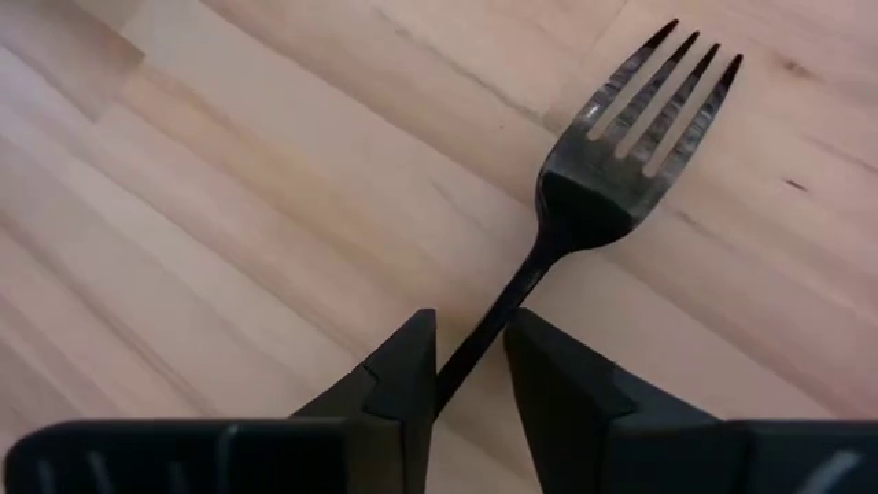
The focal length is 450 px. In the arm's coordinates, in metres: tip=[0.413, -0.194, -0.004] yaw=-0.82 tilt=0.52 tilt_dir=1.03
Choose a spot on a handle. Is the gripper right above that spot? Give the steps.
Handle: pixel (467, 360)
Spot straight below the gripper: (478, 325)
Offset right in the picture: about -0.003 m
Offset up in the picture: about -0.007 m
Picture right, in the arm's axes = (cos(yaw), sin(yaw)) = (cos(-0.82), sin(-0.82)) = (0.682, -0.731)
Picture up, in the arm's axes = (-sin(yaw), cos(yaw)) = (0.731, 0.682)
Move = offset right * picture right + offset up * picture up = -0.003 * (0.682, -0.731) + (-0.007) * (0.731, 0.682) = (-0.007, -0.003) m
New position = tip + move = (0.413, -0.194) + (-0.007, -0.003) = (0.406, -0.197) m
Length of the move = sqrt((-0.007)^2 + (-0.003)^2) = 0.008 m
Lined up (within 0.02 m)? 0.008 < 0.02, so yes
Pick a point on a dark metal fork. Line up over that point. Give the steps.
Dark metal fork: pixel (590, 187)
Spot straight below the gripper: (478, 325)
Offset right in the picture: about 0.024 m
Offset up in the picture: about 0.028 m
Picture right, in the arm's axes = (cos(yaw), sin(yaw)) = (cos(-0.82), sin(-0.82)) = (0.682, -0.731)
Picture up, in the arm's axes = (-sin(yaw), cos(yaw)) = (0.731, 0.682)
Move = offset right * picture right + offset up * picture up = 0.024 * (0.682, -0.731) + 0.028 * (0.731, 0.682) = (0.037, 0.002) m
New position = tip + move = (0.413, -0.194) + (0.037, 0.002) = (0.450, -0.192) m
Length of the move = sqrt(0.037^2 + 0.002^2) = 0.037 m
Lined up to begin with (within 0.02 m)? 0.037 >= 0.02, so no
